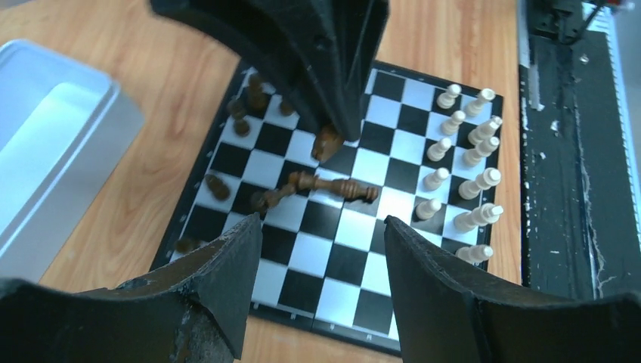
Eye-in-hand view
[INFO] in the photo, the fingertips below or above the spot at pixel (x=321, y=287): above
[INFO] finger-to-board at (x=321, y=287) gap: 5.7 inches
